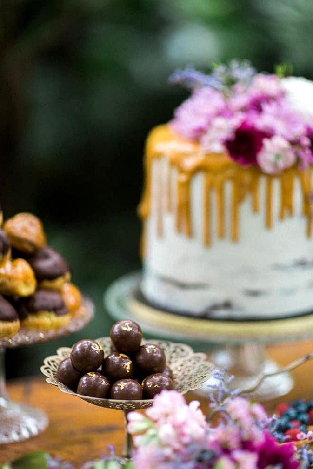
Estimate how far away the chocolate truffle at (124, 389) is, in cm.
122.6
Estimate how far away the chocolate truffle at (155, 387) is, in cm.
124.1
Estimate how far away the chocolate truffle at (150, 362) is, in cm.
126.7
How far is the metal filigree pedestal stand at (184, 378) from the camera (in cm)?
129.4
